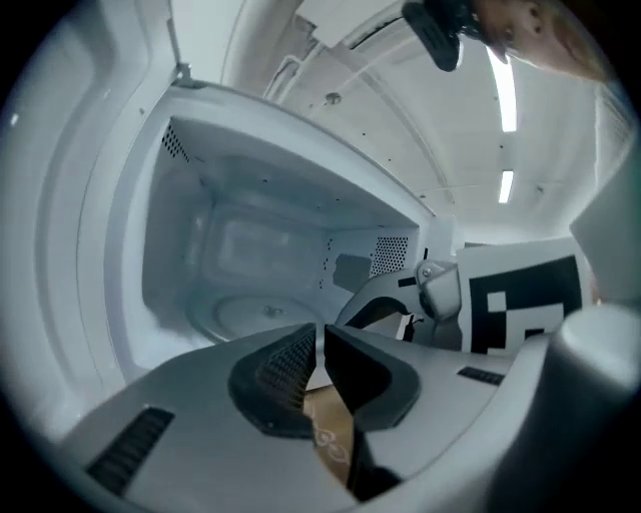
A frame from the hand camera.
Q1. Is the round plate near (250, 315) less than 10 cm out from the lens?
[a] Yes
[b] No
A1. [b]

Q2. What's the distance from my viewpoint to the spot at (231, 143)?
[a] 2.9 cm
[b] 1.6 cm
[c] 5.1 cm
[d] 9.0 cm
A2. [d]

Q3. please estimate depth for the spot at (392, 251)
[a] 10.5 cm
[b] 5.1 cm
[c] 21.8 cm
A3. [c]

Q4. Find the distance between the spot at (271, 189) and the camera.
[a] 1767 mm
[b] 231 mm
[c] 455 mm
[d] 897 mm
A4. [b]

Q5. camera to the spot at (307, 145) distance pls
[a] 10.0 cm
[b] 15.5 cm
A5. [a]

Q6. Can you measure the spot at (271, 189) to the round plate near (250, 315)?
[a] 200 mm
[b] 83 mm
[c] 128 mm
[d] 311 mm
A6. [a]

